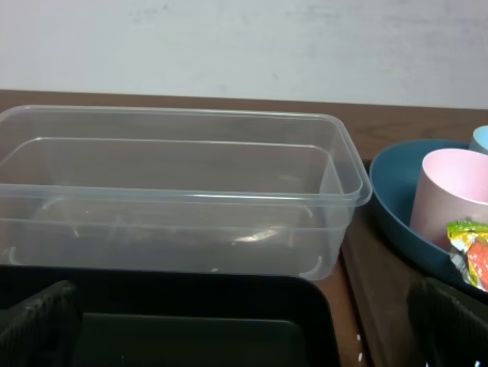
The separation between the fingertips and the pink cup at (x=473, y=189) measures 28.1 centimeters.
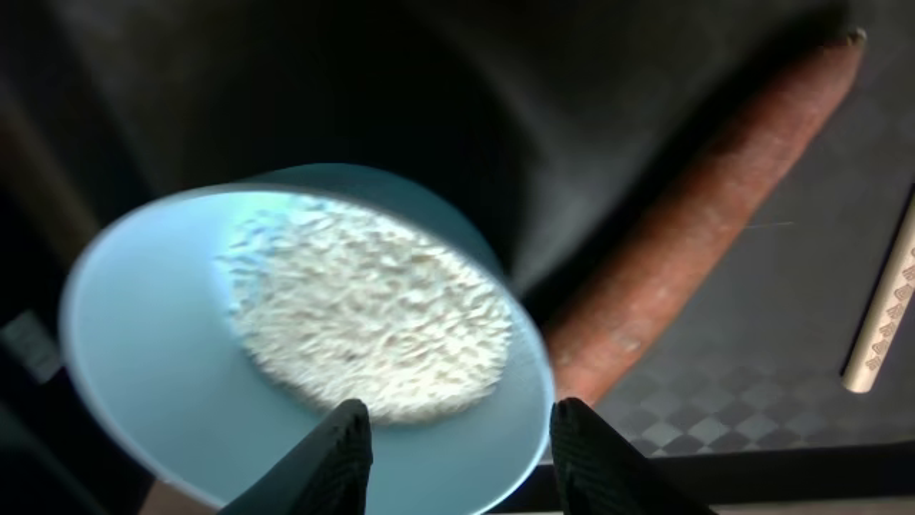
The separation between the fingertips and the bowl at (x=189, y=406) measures 9.7 centimeters.
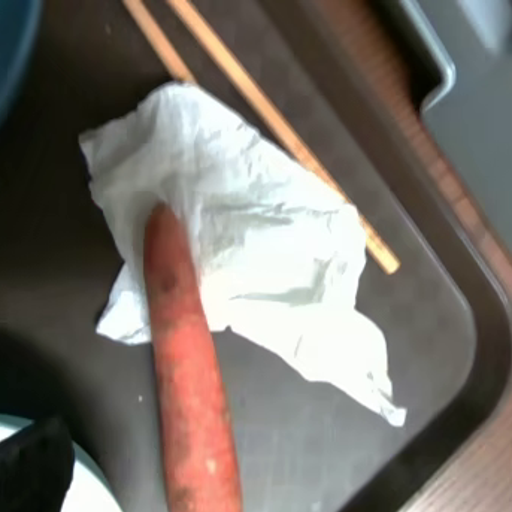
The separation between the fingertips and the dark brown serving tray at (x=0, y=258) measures 14.8 centimeters.
